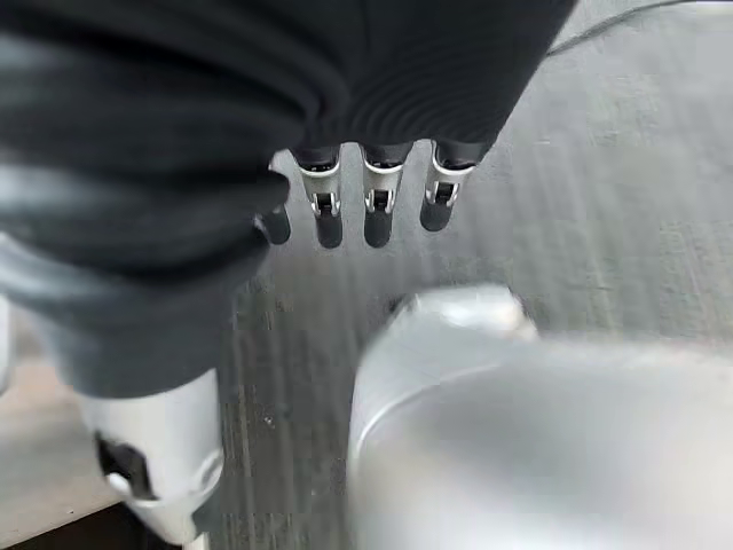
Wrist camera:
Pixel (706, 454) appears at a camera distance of 11.8 cm.
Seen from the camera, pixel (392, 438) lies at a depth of 10.0 cm.
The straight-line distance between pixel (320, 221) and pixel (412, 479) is 11.9 cm.
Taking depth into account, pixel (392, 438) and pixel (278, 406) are 55.1 cm apart.
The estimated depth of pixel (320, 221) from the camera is 17.9 cm.
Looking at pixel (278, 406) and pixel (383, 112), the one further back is pixel (278, 406).
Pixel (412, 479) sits 12.8 cm from the camera.
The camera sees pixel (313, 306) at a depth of 60.9 cm.
